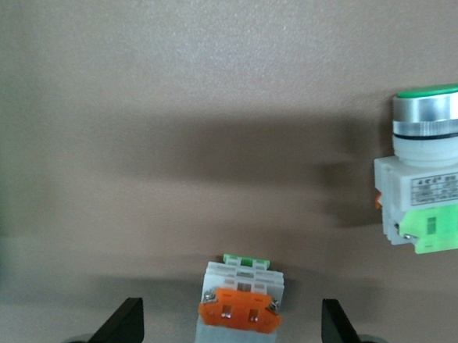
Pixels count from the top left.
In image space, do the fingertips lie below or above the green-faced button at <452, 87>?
below

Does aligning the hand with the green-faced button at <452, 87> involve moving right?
yes

